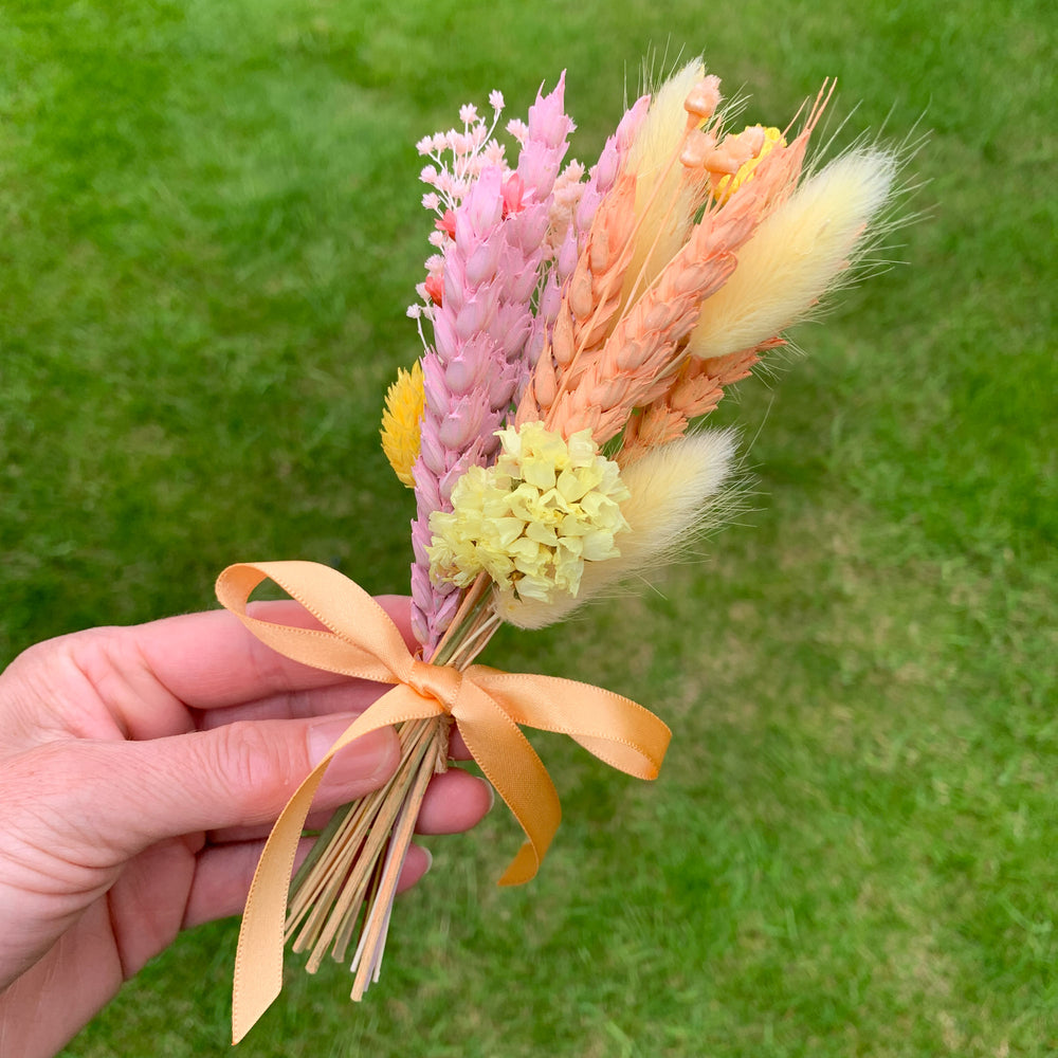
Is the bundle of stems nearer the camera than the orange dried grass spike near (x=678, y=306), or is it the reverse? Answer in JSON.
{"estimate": "orange dried grass spike"}
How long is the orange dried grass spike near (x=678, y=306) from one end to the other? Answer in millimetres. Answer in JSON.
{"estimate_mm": 76}
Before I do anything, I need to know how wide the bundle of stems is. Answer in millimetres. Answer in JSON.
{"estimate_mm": 18}
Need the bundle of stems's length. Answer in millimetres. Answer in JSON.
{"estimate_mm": 98}
